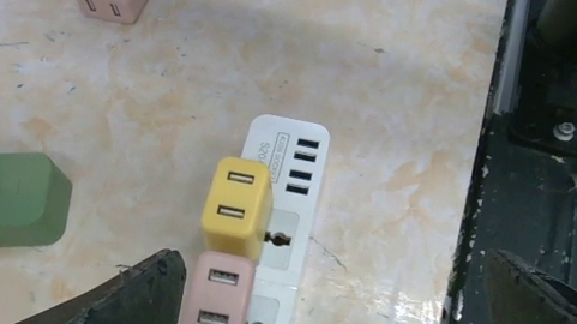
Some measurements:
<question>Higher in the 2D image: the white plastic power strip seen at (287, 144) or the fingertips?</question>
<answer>the white plastic power strip seen at (287, 144)</answer>
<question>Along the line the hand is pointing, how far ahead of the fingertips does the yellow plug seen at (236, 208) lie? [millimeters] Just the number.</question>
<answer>66</answer>
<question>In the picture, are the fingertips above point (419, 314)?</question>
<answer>yes</answer>
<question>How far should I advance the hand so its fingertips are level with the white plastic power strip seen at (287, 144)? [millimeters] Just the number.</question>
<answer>138</answer>
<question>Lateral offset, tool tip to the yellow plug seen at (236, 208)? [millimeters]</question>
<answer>43 to the left</answer>
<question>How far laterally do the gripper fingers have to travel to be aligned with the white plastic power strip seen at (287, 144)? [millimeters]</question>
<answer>27 to the left</answer>
